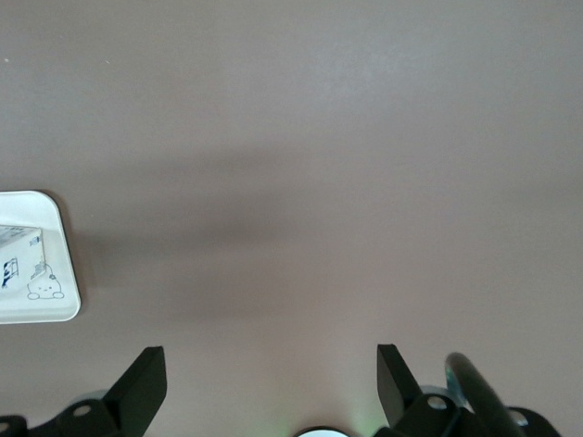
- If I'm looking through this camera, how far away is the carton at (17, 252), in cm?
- approx. 50.5 cm
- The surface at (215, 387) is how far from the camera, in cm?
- approx. 64.6 cm
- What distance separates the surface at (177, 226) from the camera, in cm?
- approx. 55.7 cm
